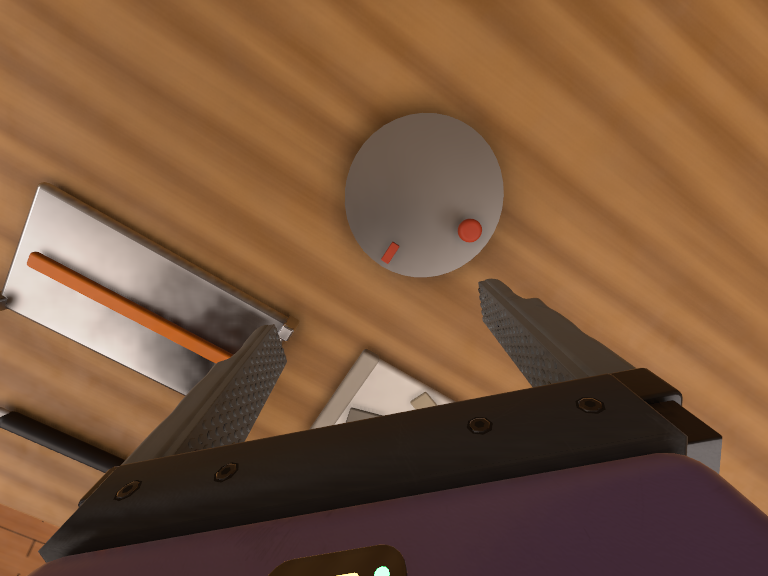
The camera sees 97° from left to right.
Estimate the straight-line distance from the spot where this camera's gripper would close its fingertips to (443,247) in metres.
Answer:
0.150

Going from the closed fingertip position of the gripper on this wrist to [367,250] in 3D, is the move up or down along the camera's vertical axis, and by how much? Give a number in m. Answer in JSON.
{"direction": "up", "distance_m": 0.053}

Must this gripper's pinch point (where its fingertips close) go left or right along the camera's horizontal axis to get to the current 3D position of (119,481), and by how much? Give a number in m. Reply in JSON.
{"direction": "left", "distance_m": 0.053}

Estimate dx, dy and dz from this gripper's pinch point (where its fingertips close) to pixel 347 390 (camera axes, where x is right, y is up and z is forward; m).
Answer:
(-0.037, -0.091, 0.180)

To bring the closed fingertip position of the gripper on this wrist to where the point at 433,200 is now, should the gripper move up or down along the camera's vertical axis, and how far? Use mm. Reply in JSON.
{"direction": "up", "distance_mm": 96}

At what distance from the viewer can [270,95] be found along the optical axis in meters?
0.294

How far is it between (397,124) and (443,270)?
132 mm

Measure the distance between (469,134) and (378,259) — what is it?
0.131 meters

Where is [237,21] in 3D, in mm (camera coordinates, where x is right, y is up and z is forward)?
(-120, 218, 278)

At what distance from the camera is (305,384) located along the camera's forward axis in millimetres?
376

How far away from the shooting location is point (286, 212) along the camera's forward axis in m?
0.322

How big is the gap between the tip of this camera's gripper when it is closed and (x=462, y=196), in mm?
167

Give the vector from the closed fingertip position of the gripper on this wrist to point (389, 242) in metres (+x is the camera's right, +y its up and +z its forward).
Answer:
(0.008, 0.060, 0.125)

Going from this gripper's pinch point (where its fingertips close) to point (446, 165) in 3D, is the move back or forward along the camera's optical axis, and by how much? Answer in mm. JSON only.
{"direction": "forward", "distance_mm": 106}

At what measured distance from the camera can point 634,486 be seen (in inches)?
1.82

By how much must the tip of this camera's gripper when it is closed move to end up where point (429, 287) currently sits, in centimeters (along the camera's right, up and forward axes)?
(4.9, 2.0, 16.0)

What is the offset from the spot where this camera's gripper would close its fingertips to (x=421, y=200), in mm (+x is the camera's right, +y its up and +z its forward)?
(36, 96, 114)

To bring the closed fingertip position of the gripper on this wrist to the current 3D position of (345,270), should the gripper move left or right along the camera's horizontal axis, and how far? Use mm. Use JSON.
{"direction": "left", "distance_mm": 36}

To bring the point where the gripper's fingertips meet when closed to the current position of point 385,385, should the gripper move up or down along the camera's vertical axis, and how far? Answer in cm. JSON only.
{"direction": "down", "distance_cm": 8.6}

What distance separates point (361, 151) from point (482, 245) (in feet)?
0.445
